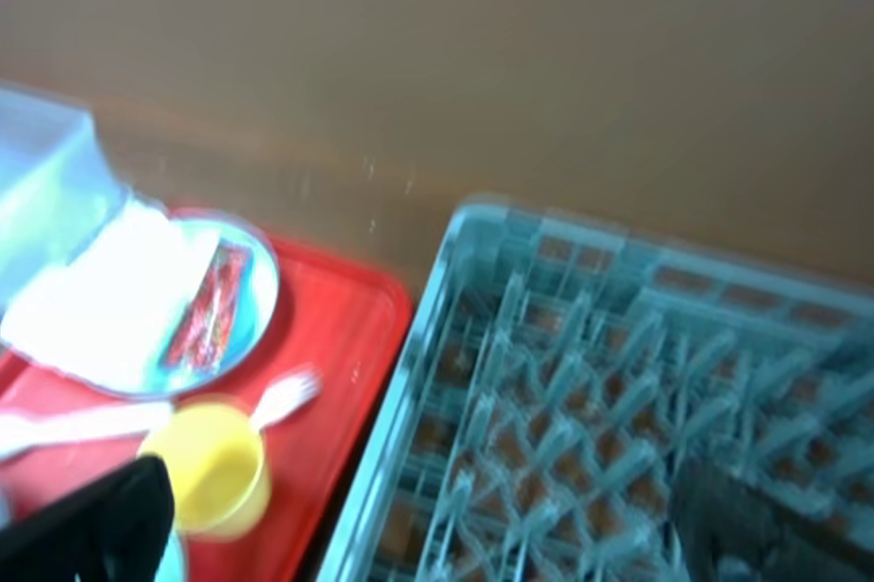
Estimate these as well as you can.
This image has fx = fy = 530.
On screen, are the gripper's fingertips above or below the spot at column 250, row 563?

above

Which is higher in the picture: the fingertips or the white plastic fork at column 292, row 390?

the white plastic fork at column 292, row 390

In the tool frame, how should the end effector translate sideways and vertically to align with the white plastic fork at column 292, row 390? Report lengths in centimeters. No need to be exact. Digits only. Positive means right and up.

-11, -18

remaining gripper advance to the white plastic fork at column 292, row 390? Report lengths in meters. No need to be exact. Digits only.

0.28

